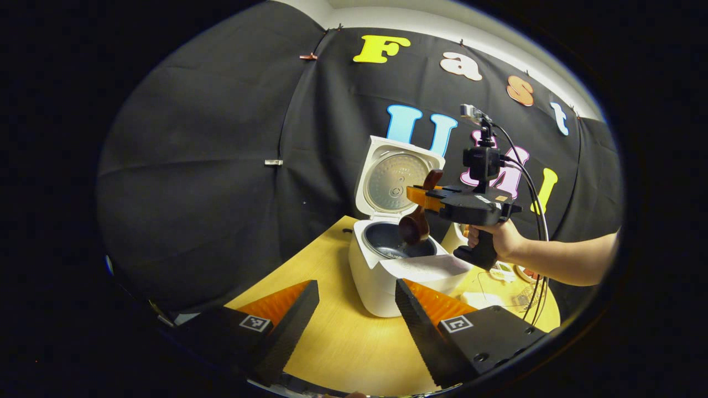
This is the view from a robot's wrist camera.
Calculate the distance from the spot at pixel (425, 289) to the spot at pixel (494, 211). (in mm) About 146 mm.
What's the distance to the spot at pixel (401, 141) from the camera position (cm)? About 76.0 cm.
